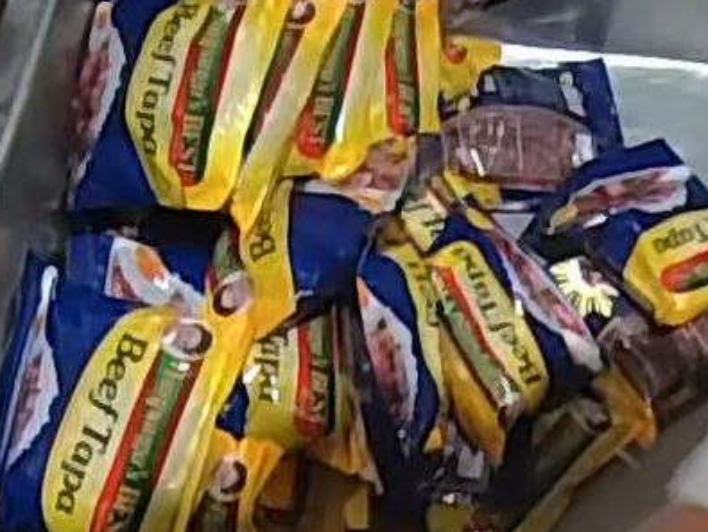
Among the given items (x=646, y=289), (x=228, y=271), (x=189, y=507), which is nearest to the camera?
(x=189, y=507)

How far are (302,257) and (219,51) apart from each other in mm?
124

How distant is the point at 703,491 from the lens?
327 millimetres

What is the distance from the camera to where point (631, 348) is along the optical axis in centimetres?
74.5

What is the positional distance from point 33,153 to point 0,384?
0.150m

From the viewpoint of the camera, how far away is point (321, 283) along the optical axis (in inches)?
23.66

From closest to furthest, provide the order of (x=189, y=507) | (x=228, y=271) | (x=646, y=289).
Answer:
(x=189, y=507)
(x=228, y=271)
(x=646, y=289)

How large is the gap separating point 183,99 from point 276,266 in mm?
104

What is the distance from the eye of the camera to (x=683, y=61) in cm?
90.8

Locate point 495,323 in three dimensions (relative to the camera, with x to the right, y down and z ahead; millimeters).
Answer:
(85, 35, 693)

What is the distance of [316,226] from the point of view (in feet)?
2.025

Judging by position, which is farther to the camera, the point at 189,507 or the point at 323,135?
the point at 323,135

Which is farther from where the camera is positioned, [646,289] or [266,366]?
[646,289]

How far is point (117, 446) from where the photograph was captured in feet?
1.909

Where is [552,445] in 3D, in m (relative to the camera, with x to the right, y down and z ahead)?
(0.122, 0.110, 0.704)

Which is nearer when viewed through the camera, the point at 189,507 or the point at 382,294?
the point at 189,507

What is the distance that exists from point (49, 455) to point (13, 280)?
11.1 cm

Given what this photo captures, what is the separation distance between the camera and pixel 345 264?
596 mm

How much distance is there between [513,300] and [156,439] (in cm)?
24.5

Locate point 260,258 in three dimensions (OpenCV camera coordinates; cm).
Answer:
(-5.0, -0.4, 61.9)

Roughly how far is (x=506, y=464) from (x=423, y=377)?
90 millimetres

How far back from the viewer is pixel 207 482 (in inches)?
22.67

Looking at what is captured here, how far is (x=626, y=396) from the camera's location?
2.411ft
